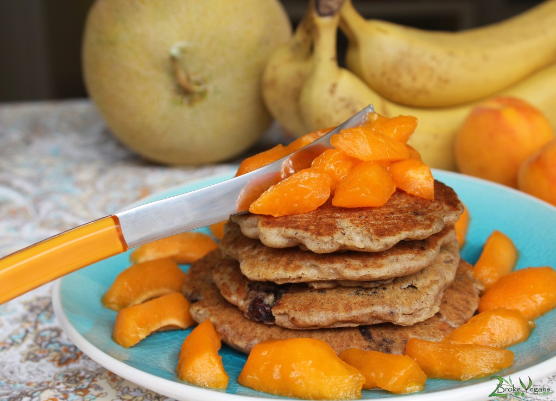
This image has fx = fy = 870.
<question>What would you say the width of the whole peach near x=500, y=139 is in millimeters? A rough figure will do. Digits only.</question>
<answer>51</answer>
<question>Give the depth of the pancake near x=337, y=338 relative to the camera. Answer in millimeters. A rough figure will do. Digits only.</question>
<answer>301</answer>
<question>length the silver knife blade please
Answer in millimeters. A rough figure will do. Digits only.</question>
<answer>97</answer>
